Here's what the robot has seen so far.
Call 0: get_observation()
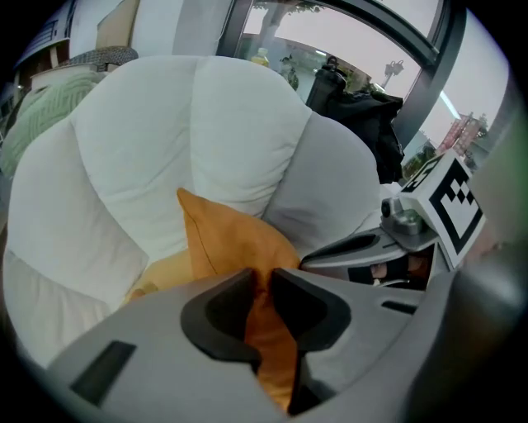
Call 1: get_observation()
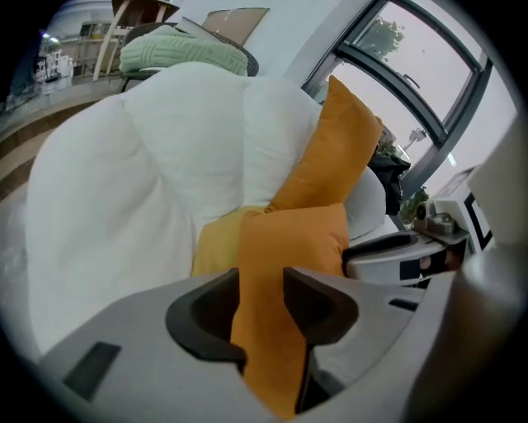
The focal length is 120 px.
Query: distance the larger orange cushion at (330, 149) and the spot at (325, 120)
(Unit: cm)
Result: 6.8 cm
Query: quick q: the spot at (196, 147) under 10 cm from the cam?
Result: No
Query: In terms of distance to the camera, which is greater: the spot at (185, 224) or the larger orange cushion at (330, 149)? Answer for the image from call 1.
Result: The larger orange cushion at (330, 149)
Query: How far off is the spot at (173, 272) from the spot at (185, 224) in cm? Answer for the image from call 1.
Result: 7.4 cm
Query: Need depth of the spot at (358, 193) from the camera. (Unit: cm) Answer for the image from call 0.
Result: 21.4 cm
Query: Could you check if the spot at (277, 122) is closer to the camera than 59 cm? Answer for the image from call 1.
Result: Yes
